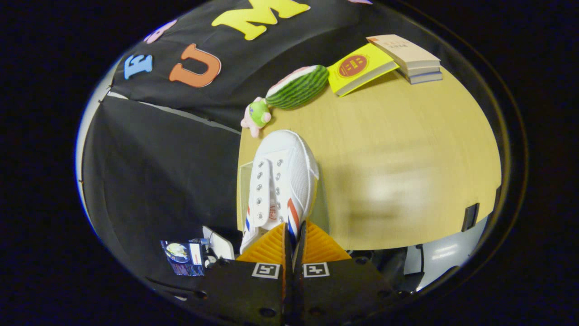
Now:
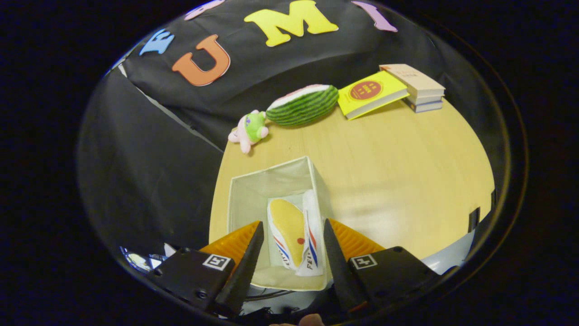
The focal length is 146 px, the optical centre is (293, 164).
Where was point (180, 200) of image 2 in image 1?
[212, 184]
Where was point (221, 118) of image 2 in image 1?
[233, 107]
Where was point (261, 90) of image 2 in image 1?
[259, 78]
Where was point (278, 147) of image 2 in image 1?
[282, 128]
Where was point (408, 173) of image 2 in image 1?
[395, 150]
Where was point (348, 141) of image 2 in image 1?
[339, 119]
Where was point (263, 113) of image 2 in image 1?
[264, 100]
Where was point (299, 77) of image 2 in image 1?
[290, 60]
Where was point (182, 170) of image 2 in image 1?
[209, 158]
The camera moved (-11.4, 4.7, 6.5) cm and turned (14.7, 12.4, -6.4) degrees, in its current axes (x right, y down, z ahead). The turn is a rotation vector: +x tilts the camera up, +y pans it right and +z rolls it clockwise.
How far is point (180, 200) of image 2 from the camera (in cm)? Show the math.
Match in image 1: (212, 184)
Lens distortion: too large to triangulate
Estimated depth: about 67.6 cm
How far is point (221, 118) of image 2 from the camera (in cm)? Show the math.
Match in image 1: (233, 107)
Lens distortion: too large to triangulate
Estimated depth: about 75.1 cm
